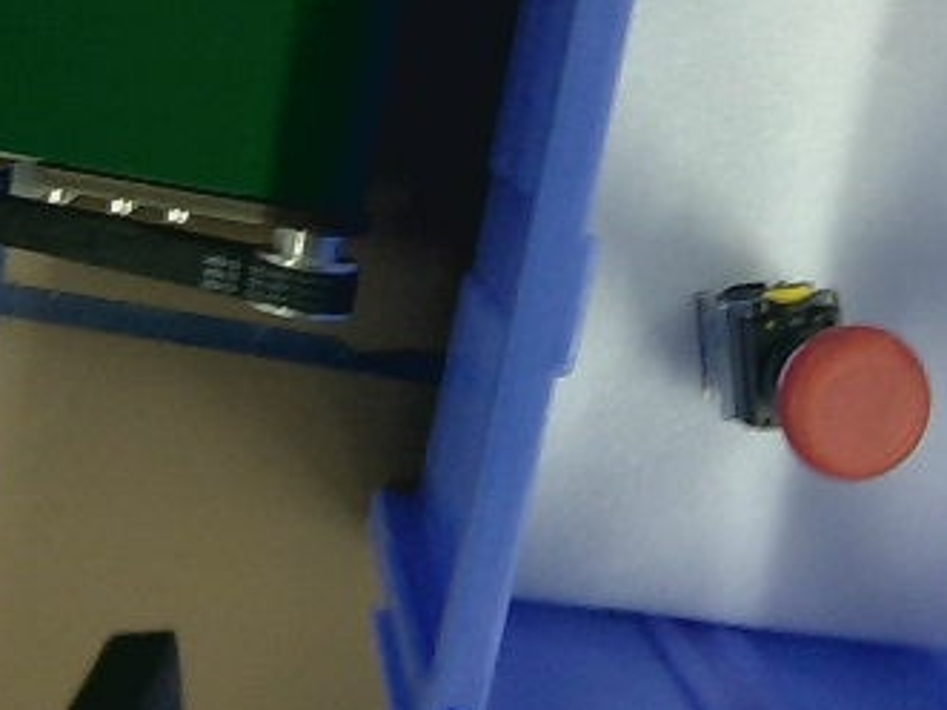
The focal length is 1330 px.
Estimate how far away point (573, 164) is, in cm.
26.9
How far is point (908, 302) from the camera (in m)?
0.400
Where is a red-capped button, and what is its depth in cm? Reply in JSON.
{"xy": [851, 387], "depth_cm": 32.0}
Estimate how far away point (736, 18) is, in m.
0.383
